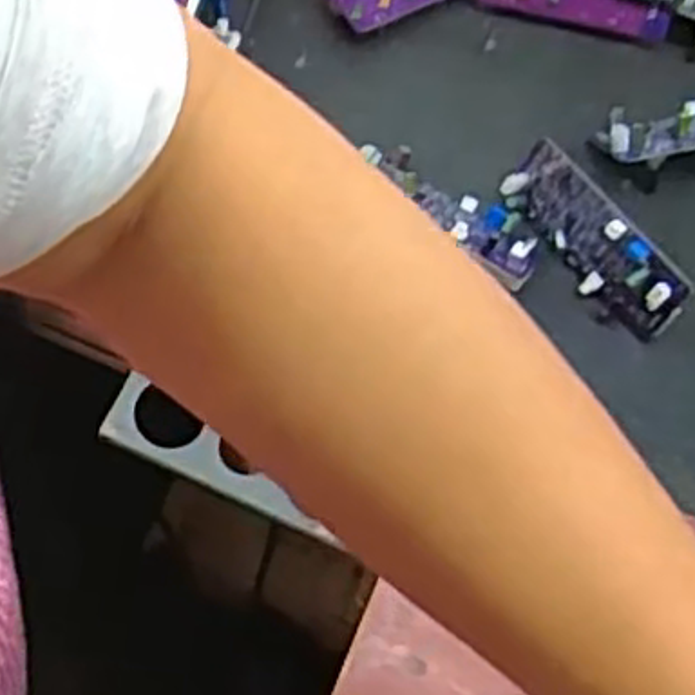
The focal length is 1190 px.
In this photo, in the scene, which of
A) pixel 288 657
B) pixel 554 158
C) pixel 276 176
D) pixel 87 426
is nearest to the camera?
pixel 276 176

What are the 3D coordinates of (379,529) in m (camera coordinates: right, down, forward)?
(0.007, 0.044, 0.293)

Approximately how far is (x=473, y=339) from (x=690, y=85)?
1.635 feet

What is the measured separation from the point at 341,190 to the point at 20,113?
80mm

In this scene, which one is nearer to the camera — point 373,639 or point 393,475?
point 393,475

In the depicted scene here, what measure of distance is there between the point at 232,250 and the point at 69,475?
1.036 metres

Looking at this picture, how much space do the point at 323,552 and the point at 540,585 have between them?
89.2cm

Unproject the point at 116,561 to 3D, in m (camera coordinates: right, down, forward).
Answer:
(-0.249, 0.229, 1.277)

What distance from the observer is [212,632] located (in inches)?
44.78

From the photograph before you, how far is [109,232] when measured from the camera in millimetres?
280

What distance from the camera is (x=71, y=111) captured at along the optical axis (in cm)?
24.1

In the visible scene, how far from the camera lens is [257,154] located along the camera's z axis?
0.273 m

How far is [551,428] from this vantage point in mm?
281

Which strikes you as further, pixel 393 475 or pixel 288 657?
pixel 288 657

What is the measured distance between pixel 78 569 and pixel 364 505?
1.045m

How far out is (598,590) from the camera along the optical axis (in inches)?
10.79

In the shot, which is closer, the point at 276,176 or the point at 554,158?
the point at 276,176

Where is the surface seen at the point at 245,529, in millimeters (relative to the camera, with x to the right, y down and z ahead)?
(-101, 176, 1168)

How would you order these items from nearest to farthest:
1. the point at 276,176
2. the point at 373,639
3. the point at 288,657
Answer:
the point at 276,176 < the point at 373,639 < the point at 288,657

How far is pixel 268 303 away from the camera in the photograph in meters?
0.277

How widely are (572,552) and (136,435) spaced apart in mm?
391

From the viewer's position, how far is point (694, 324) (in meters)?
0.651

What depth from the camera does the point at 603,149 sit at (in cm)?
68.6
